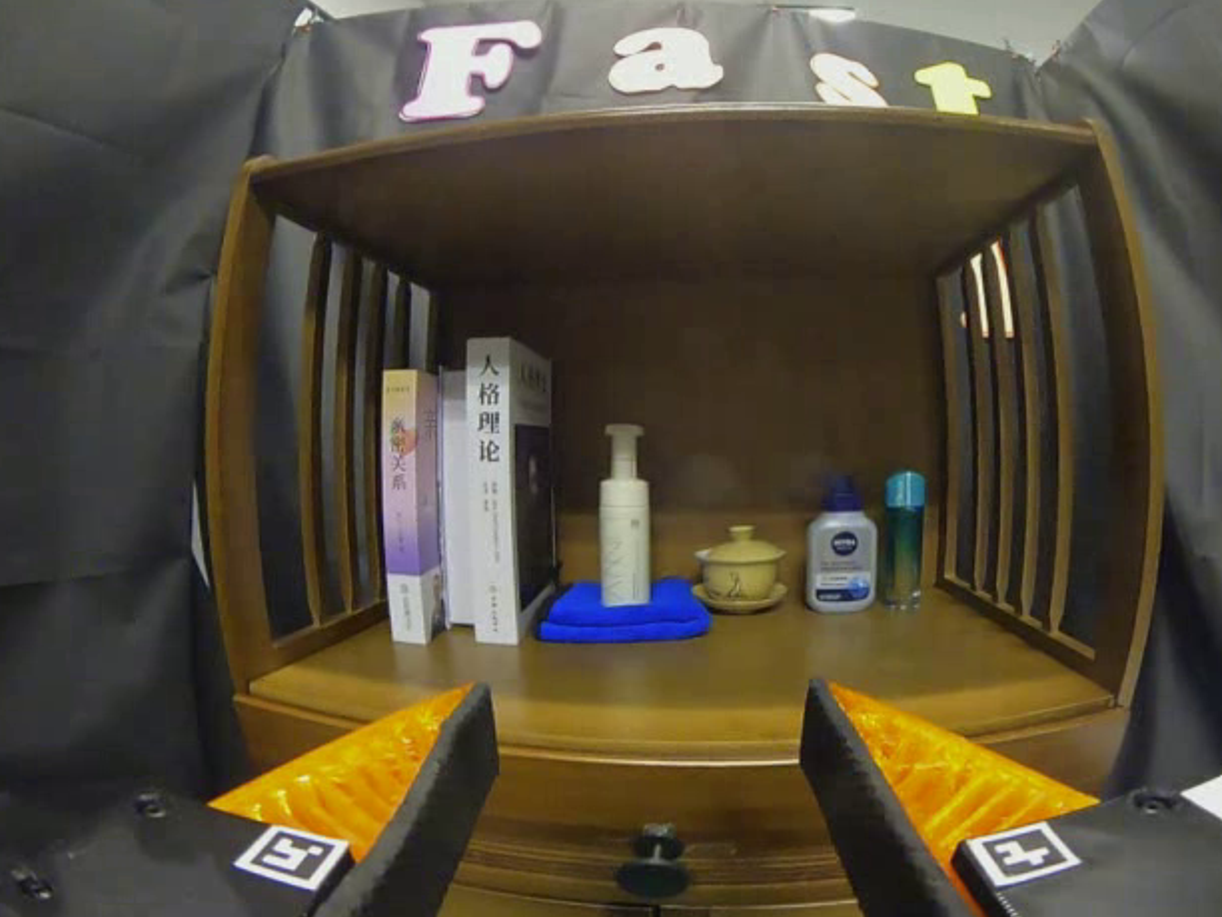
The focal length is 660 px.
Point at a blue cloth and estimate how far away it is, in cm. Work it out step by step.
Position in the image: (667, 620)
Edges: (547, 614), (704, 607)
Size in pixels = sqrt((704 - 547)**2 + (614 - 607)**2) = 157 px
True size ~ 12.4 cm
Depth = focal length * true size / size in pixels = 660 * 12.4 / 157 = 52.1 cm
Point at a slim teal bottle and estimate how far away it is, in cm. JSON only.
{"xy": [907, 490], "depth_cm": 55.0}
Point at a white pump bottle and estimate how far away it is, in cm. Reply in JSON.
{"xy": [621, 490], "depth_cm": 55.9}
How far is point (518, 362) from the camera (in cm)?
50.7
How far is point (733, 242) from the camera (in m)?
0.543
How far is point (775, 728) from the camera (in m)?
0.325
